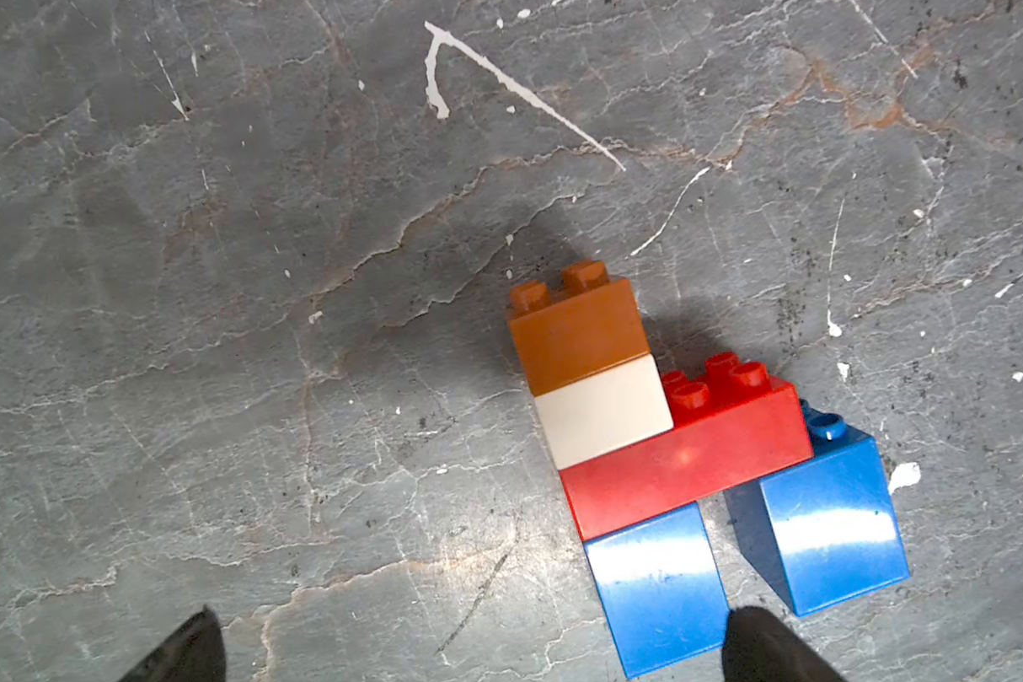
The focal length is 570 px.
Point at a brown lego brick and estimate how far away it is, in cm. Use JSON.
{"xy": [575, 327], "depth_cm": 14.0}
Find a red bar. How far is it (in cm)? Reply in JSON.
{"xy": [738, 436], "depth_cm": 14.3}
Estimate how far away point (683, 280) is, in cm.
16.9
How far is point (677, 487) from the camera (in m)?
0.144
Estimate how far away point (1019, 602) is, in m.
0.181
